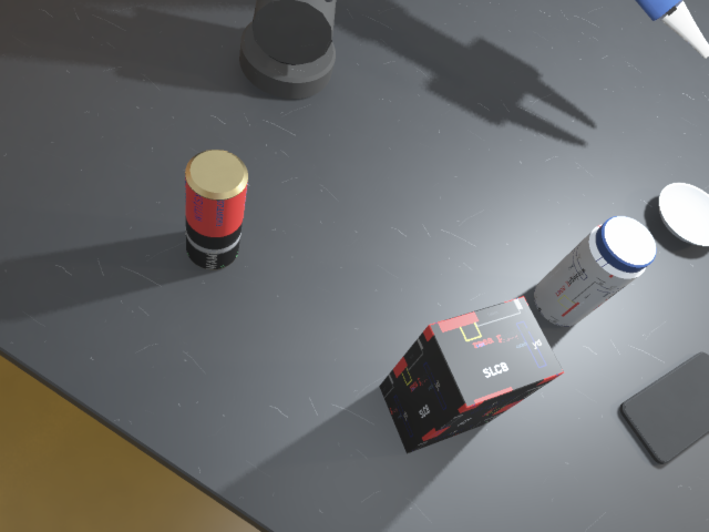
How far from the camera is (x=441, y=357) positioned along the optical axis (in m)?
0.49

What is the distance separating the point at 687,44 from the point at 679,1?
14.05 inches

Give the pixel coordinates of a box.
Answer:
(468, 372)

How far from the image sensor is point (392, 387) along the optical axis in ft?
1.95

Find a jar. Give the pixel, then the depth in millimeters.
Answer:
[595,270], 612 millimeters

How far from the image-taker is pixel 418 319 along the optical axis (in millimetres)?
673

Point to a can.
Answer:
[214,207]

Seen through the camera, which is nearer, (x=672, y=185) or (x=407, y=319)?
(x=407, y=319)

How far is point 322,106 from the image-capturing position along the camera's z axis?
786 millimetres

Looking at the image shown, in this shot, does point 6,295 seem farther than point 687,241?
No

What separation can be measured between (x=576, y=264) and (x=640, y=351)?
0.16 meters

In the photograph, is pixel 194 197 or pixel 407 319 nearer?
pixel 194 197

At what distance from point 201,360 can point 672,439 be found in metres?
0.49

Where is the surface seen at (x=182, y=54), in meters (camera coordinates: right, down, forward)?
(-0.210, -0.257, 0.775)

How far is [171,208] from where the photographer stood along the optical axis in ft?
2.20

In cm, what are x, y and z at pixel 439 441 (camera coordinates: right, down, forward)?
(8.2, 16.9, 61.3)

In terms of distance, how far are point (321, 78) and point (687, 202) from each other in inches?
19.81

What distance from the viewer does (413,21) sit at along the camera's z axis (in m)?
0.90

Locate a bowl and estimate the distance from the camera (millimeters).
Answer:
(686, 213), 832 millimeters

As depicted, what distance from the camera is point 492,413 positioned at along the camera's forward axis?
57.2 cm

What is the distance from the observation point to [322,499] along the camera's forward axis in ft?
1.85
